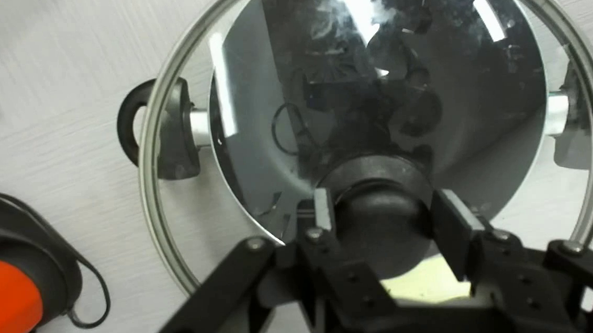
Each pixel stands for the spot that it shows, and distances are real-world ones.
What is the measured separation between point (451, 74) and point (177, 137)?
0.210m

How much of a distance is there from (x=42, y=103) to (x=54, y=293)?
0.229 m

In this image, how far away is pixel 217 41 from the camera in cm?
22.5

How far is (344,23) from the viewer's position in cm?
21.9

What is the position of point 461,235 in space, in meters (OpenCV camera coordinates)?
(0.059, 0.025, 0.136)

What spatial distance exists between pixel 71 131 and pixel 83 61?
3.26 inches

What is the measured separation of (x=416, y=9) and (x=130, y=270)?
45.5cm

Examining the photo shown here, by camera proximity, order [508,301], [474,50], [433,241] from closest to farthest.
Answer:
[508,301], [433,241], [474,50]

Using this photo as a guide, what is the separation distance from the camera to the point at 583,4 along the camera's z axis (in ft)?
1.137

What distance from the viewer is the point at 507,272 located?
3.85 inches

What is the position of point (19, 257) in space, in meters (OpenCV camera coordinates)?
(-0.325, 0.107, 0.463)

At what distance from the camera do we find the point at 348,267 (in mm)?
100

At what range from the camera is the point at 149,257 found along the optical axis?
0.489m

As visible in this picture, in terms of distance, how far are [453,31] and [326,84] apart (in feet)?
0.255

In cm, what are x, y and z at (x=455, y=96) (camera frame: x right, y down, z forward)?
(9.5, -4.2, 22.6)

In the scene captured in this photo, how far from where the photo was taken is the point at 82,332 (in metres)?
0.544

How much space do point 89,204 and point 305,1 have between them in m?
0.388

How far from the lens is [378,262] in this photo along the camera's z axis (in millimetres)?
172

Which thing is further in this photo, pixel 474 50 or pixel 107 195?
pixel 107 195

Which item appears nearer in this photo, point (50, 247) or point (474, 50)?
point (474, 50)

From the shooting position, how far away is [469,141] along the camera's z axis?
0.233 m

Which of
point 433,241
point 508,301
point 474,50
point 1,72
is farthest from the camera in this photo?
point 1,72

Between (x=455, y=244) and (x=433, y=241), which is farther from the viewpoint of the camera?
(x=433, y=241)
